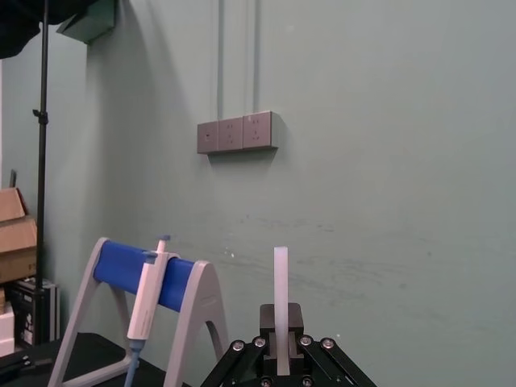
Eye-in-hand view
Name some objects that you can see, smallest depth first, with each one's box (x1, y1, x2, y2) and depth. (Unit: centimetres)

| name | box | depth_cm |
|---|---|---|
| gray wall socket | [198, 111, 279, 155] | 79.2 |
| cardboard box | [0, 189, 36, 284] | 152.2 |

